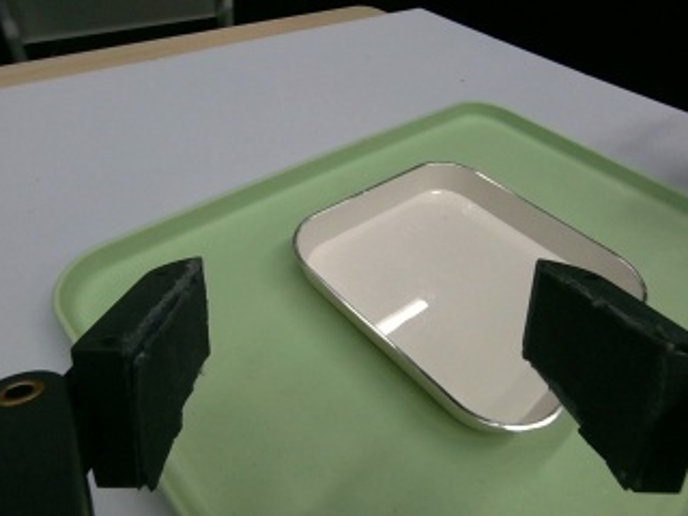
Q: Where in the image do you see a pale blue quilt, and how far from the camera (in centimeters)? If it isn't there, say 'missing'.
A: missing
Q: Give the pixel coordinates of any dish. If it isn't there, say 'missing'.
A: (456, 282)
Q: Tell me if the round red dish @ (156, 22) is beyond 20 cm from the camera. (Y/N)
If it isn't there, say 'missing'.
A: missing
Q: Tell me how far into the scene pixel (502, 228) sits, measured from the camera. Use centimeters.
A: 30.7
